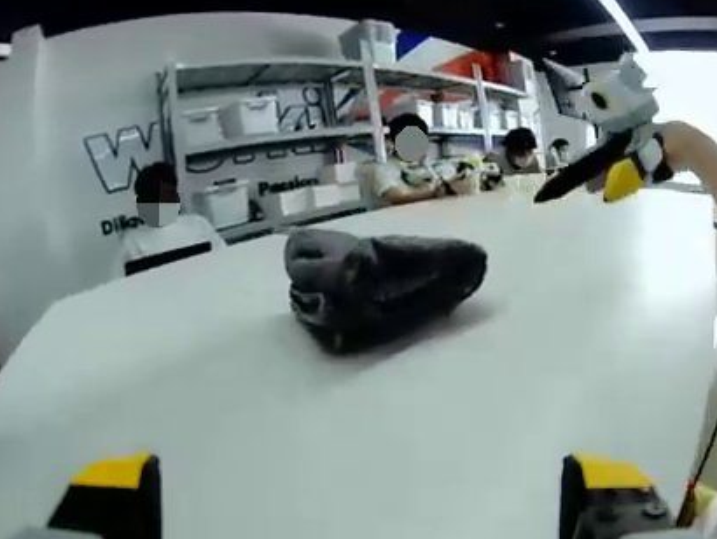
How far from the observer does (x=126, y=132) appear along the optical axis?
6.952ft

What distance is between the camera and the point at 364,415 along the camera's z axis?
0.236 meters

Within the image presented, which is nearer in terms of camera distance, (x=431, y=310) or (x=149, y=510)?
(x=149, y=510)

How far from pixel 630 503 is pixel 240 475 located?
202 mm

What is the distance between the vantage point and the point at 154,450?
0.214 metres

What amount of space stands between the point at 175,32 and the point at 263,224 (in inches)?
72.03

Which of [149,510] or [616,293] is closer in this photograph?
[149,510]

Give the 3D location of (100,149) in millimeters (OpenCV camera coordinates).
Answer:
(-1792, -854, 2009)

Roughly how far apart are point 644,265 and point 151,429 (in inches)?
24.87

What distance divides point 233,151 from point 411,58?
2366 mm

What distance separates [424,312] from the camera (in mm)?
348

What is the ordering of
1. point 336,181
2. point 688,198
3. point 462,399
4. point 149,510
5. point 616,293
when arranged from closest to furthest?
point 149,510 → point 462,399 → point 616,293 → point 688,198 → point 336,181

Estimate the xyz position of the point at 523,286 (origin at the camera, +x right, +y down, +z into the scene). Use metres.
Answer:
(0.206, 0.019, 0.430)

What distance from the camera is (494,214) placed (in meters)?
1.017

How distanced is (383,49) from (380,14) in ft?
2.901

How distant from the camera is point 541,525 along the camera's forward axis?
0.401 ft

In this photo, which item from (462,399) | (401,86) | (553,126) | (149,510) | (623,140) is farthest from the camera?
(553,126)

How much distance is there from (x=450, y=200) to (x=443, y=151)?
258.6 centimetres

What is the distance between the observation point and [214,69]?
86.06 inches

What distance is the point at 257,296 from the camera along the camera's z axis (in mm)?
563

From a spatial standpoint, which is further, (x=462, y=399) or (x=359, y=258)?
(x=359, y=258)

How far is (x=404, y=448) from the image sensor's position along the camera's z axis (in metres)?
0.198

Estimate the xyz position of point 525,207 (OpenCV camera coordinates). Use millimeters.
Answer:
(543, -210, 1116)
